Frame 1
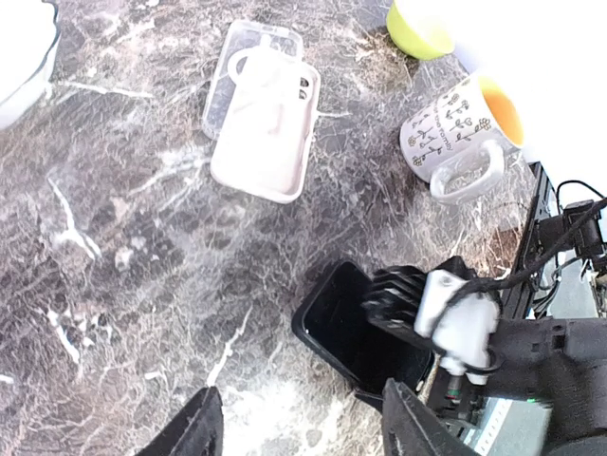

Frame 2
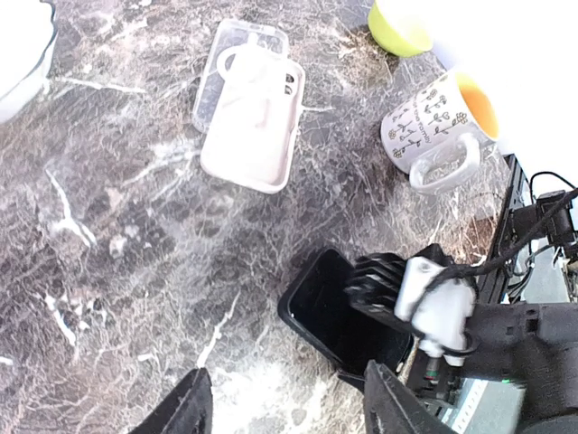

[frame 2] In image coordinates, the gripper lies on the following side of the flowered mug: left.
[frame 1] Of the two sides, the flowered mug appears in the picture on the right.
